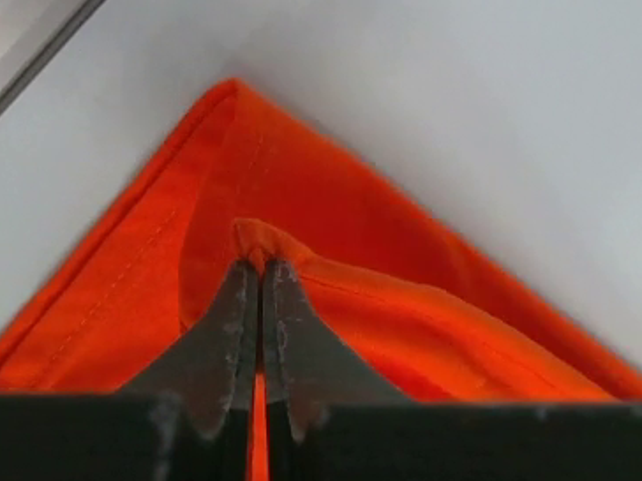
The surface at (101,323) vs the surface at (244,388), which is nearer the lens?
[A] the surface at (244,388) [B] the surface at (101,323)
[A] the surface at (244,388)
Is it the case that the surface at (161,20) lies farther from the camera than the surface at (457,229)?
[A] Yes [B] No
[B] No
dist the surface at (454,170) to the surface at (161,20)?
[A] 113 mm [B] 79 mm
[A] 113 mm
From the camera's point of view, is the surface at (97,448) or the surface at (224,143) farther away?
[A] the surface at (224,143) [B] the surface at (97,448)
[A] the surface at (224,143)
